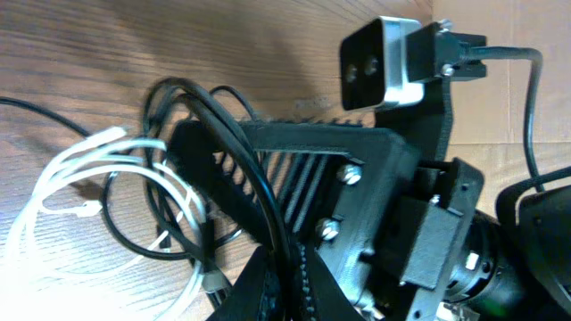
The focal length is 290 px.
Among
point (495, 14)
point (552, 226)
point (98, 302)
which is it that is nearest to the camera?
point (552, 226)

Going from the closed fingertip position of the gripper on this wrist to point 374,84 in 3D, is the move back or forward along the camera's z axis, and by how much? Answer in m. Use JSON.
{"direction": "forward", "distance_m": 0.041}

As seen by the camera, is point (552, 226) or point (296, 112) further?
point (296, 112)

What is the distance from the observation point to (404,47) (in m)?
0.130

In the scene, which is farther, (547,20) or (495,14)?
(495,14)

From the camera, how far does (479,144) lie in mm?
728

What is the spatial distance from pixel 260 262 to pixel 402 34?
0.115 m

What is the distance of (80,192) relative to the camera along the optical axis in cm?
25.0

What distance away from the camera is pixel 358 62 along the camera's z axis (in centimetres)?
14.4

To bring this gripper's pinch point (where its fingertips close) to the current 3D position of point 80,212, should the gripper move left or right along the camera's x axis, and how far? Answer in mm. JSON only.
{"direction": "left", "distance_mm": 179}

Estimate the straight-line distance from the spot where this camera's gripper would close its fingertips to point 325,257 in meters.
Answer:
0.015

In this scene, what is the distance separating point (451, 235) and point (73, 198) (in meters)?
0.281

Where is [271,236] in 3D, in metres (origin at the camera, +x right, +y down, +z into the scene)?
(-0.005, 0.023, 0.087)

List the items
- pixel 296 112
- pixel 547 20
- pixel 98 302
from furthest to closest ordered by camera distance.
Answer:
pixel 547 20
pixel 296 112
pixel 98 302

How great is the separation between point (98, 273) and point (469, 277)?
0.287 m

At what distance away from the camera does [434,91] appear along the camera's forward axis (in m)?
0.133

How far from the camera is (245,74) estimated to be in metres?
0.363

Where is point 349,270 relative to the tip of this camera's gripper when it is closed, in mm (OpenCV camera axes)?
(23, 5, 7)

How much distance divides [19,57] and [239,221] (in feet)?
0.803

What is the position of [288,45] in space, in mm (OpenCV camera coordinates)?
(1, -163, 411)

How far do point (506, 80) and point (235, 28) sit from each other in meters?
0.657

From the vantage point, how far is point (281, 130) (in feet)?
0.334

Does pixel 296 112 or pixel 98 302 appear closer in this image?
pixel 98 302

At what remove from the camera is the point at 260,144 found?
100 millimetres

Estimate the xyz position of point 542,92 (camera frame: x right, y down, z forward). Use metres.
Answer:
(0.558, -0.150, 0.629)

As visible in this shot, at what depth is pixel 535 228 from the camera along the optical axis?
0.128 meters

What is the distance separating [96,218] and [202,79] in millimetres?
175
